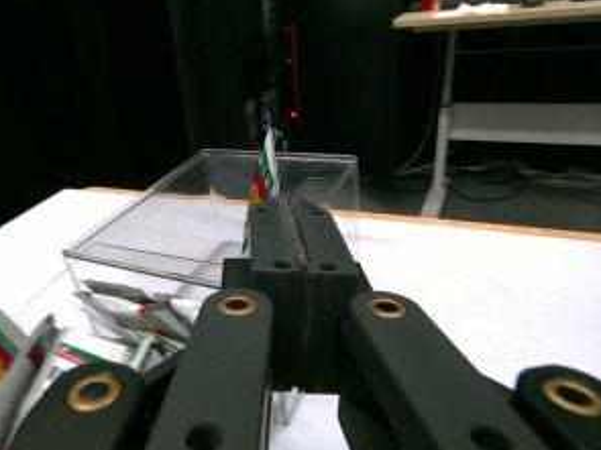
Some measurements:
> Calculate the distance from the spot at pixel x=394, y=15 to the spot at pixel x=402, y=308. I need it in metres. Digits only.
1.70
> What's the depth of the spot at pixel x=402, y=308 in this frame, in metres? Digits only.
0.08
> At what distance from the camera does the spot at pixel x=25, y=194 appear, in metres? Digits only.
1.28
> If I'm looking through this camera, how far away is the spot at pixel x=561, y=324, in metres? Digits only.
0.35
